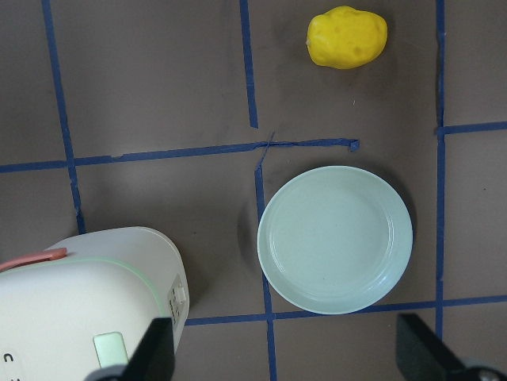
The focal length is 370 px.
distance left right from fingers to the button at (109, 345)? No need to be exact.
left 14cm

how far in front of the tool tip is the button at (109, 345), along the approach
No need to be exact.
16cm

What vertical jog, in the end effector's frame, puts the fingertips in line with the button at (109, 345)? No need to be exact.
down 9cm

